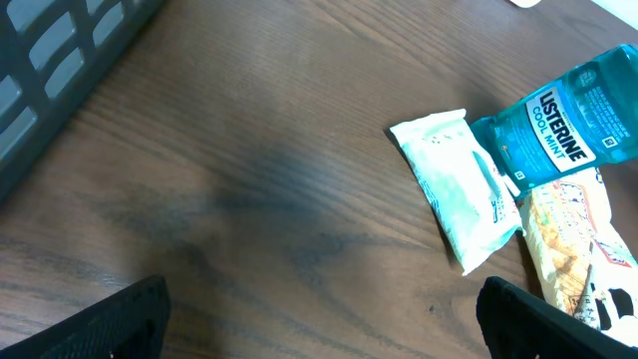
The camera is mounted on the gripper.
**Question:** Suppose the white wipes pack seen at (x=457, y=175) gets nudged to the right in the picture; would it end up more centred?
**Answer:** No

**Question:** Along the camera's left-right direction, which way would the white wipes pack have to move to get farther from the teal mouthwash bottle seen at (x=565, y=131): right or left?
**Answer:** Left

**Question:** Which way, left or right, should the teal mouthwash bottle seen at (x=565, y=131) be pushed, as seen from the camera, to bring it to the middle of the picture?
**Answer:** Left

